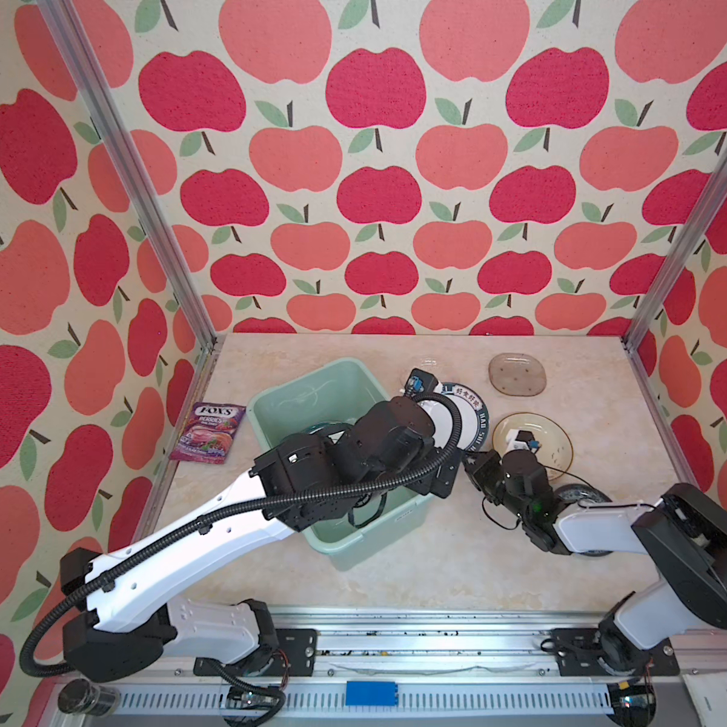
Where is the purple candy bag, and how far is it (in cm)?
(206, 434), 100.3 cm
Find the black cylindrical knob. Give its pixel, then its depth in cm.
(78, 695), 63.4 cm
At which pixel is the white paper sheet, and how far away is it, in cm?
(721, 698), 70.0 cm
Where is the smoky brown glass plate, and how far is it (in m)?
(512, 374), 1.157 m
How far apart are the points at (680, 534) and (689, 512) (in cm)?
6.5
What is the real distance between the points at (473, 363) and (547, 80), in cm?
62.8
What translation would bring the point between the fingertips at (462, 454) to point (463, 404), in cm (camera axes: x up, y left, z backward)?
10.1, -0.6, -3.0
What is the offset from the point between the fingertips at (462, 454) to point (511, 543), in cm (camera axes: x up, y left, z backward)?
-16.8, -9.0, 4.1
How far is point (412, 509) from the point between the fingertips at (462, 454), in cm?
22.7
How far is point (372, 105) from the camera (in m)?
0.846
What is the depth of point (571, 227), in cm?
102.9
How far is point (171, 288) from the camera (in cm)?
110.0
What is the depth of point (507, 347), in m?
1.211
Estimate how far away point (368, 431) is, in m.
0.436
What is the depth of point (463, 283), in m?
1.148
